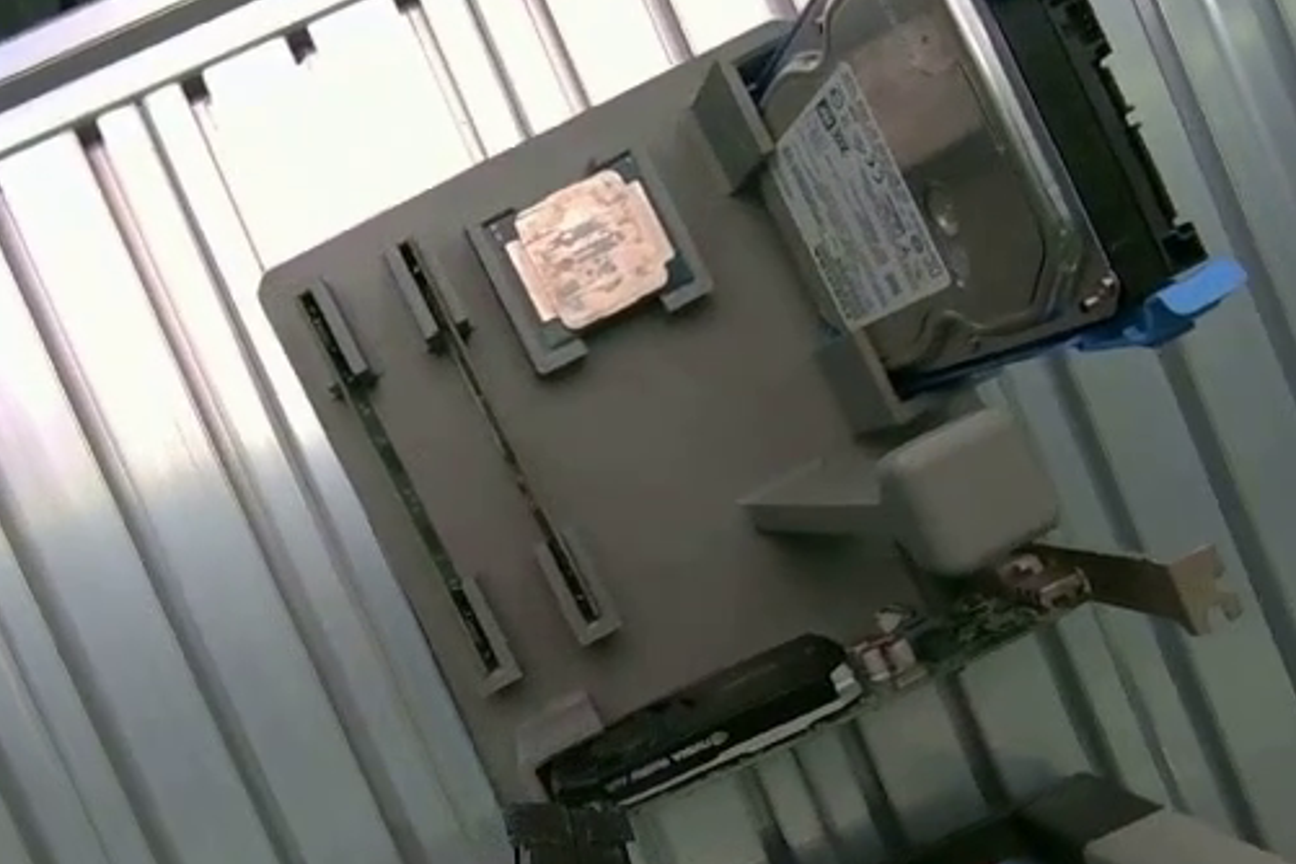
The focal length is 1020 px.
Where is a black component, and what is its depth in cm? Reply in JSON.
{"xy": [748, 707], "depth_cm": 27.9}
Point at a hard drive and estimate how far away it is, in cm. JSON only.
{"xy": [937, 216], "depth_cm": 24.6}
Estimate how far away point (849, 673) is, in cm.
28.5
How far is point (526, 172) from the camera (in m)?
0.34
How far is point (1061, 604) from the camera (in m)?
0.28
